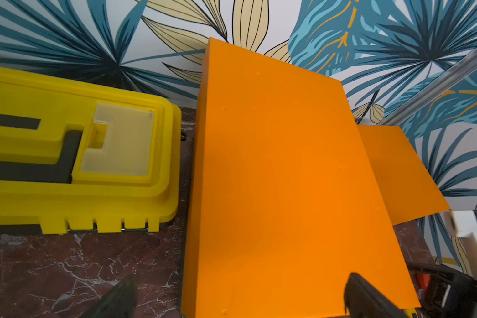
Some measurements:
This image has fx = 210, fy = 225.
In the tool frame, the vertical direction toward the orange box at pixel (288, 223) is down.
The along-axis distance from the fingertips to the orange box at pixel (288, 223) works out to 11 centimeters.
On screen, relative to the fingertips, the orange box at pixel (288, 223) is higher.
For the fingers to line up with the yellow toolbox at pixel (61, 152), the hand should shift 20 centimeters to the left.
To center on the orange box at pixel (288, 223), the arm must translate right.
